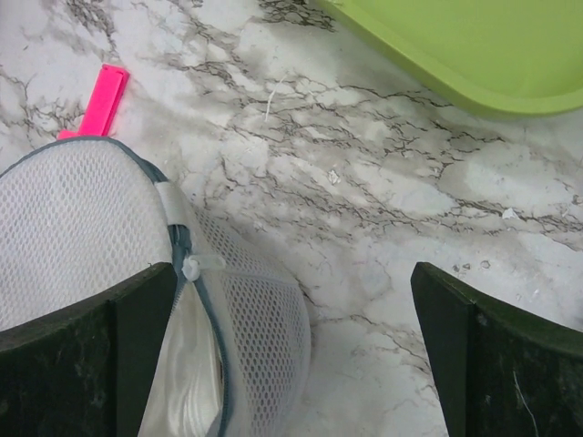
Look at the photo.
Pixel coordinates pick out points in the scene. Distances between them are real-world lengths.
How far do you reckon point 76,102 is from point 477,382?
394 mm.
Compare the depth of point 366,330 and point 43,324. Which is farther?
Point 366,330.
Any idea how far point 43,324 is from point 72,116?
333 mm.
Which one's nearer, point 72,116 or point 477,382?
Point 477,382.
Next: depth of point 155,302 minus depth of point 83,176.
-73 mm.
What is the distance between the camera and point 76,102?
368 mm.
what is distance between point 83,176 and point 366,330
200 mm.
